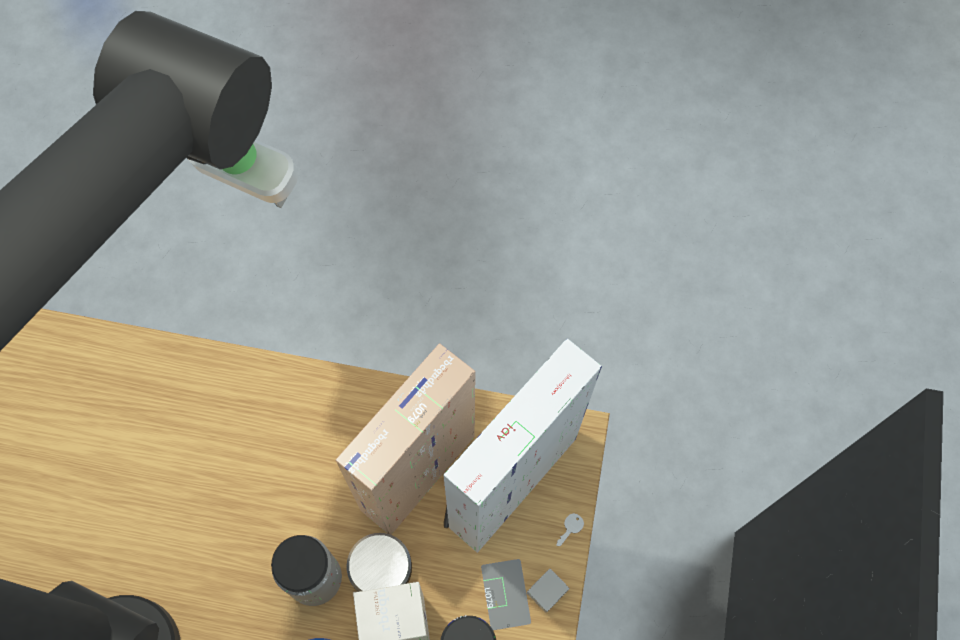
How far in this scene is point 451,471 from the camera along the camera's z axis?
1.121 metres

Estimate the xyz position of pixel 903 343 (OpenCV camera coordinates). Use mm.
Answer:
(907, 50, 2222)

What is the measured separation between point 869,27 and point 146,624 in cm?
215.9

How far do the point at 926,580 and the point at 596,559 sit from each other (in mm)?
981

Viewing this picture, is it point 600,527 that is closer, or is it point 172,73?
point 172,73

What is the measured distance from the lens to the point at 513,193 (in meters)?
2.348

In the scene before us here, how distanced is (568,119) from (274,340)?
2.786 feet

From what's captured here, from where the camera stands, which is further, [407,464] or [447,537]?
[447,537]

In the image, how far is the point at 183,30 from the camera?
0.917m

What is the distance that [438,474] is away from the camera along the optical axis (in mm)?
1416

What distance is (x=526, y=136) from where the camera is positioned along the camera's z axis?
2403 millimetres

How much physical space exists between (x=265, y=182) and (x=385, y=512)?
1.469ft

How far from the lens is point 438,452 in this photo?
131.9 cm

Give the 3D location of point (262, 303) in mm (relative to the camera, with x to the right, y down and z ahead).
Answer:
(-471, -36, 2244)

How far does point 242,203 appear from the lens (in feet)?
7.654

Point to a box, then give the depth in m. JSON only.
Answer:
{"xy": [519, 445], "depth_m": 1.132}

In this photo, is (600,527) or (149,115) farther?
(600,527)

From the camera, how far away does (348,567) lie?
1.361 meters
